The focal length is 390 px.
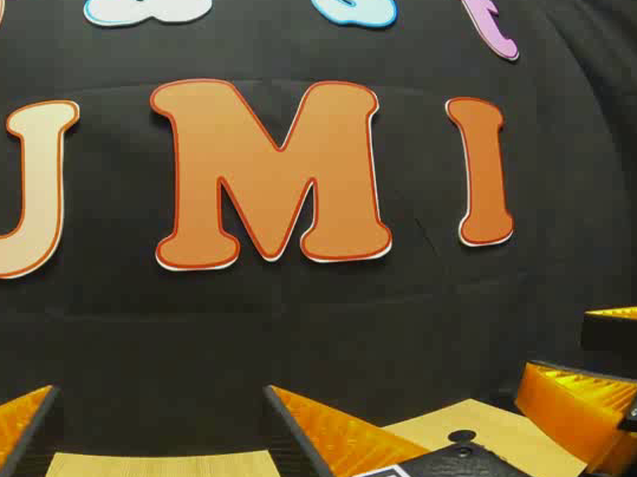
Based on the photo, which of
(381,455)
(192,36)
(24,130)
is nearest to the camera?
(381,455)

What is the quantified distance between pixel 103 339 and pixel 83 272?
0.117m

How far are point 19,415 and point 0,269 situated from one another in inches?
18.45

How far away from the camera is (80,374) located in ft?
1.445

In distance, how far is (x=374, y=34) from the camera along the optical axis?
0.677 m

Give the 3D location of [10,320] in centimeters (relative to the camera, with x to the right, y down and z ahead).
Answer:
(-42.9, 14.7, 39.8)

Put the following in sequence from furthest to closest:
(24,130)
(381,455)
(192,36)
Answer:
(192,36) > (24,130) > (381,455)

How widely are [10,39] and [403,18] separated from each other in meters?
0.778

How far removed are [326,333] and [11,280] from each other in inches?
19.65

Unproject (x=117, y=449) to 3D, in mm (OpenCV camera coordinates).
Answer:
(-279, 401, 463)

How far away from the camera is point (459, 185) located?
0.652 m

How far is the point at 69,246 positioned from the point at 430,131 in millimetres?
644

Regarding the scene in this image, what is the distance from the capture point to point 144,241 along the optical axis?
1.577 feet

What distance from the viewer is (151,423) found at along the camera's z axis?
485 mm

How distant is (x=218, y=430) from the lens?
52.9 cm

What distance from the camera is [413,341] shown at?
64.4 cm

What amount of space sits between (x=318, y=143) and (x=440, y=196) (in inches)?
9.56

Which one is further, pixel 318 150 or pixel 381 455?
pixel 318 150

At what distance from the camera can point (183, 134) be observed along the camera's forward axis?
0.501 metres

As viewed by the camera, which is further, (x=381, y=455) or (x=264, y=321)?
(x=264, y=321)

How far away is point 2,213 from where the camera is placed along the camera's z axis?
40.3cm

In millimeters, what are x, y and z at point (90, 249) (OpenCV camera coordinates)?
(-309, 20, 448)
